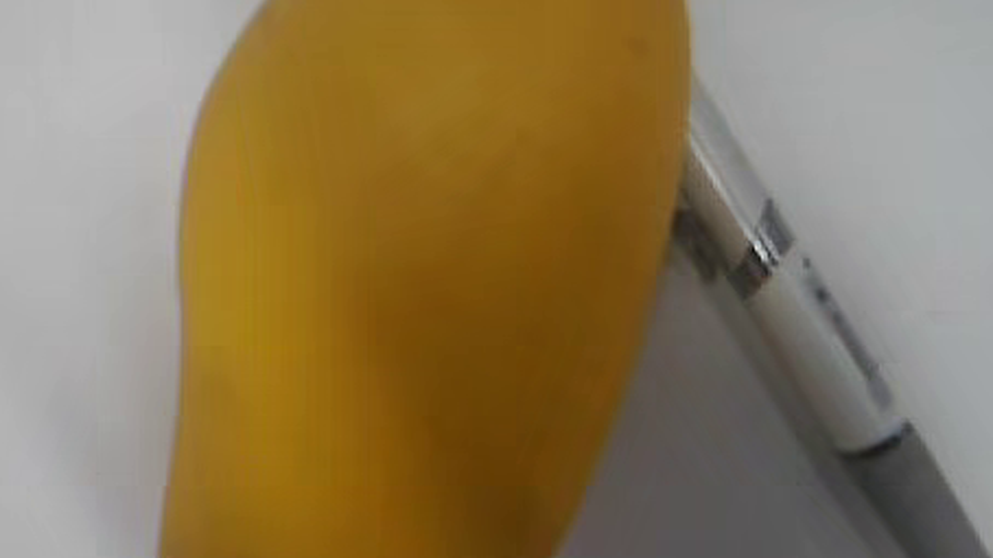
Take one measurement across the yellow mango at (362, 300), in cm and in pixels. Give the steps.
Actual size ≈ 6.2 cm
Opposite edges: (181, 288), (646, 320)
Size in pixels = sqrt((646 - 181)^2 + (320 - 288)^2) = 466 px
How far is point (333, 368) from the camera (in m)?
0.13
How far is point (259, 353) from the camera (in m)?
0.13
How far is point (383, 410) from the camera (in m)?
0.13
